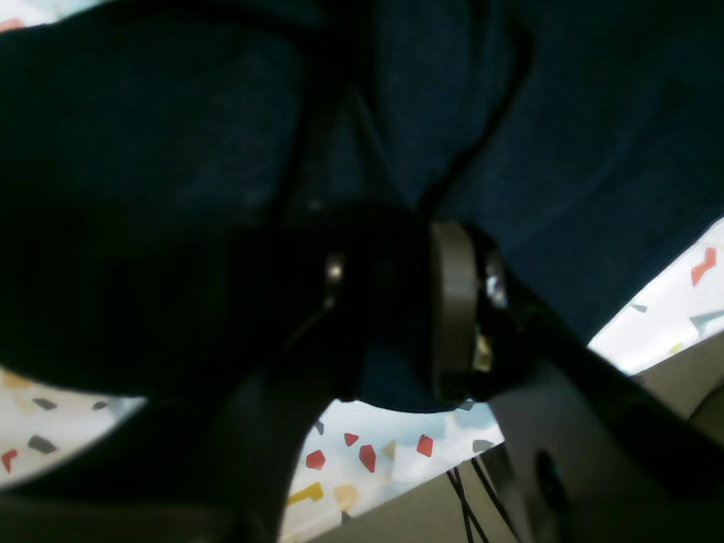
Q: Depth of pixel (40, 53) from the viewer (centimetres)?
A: 12.6 cm.
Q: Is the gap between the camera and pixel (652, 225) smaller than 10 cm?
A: No.
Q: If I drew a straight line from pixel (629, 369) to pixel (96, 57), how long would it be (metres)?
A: 0.233 m.
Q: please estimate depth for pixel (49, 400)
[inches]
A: 6.7 in.
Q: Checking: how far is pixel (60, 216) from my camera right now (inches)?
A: 5.1 in.
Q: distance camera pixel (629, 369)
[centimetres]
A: 18.1 cm.
